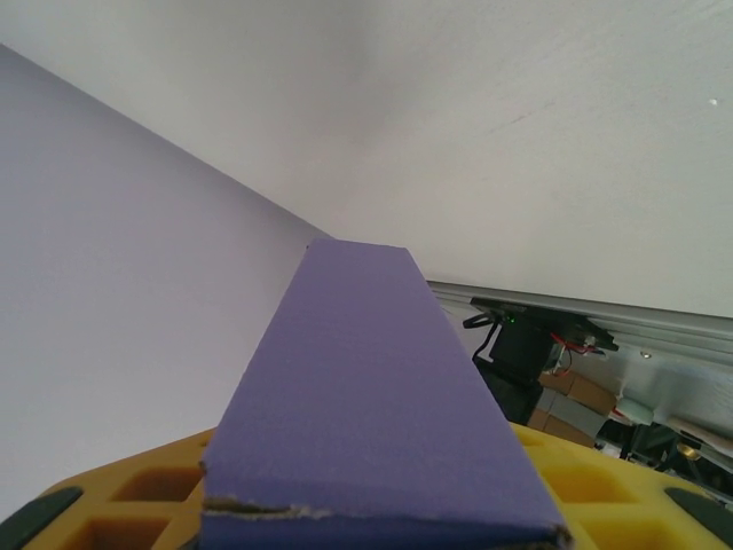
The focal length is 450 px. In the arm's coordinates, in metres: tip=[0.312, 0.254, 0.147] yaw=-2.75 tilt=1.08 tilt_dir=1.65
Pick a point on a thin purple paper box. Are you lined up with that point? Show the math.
Thin purple paper box: at (362, 435)
Spot straight below the gripper: (434, 333)
Gap right in the picture ≈ -0.007 m
Gap up in the picture ≈ 0.036 m (measured parallel to the ground, though from here the point appears below the landing spot)
Picture right, in the arm's axes = (cos(yaw), sin(yaw)) = (cos(-2.75), sin(-2.75)) = (-0.924, -0.382)
Picture up, in the arm's axes = (-sin(yaw), cos(yaw)) = (0.382, -0.924)
Move = gap right × picture right + gap up × picture up = -0.007 × (-0.924, -0.382) + 0.036 × (0.382, -0.924) = (0.020, -0.031) m
Target = tip + move = (0.312, 0.254) + (0.020, -0.031) = (0.332, 0.223) m
Length of the move = √(0.020² + (-0.031)²) = 0.037 m
Lined up (within 0.02 m)? 0.037 ≥ 0.02, so no
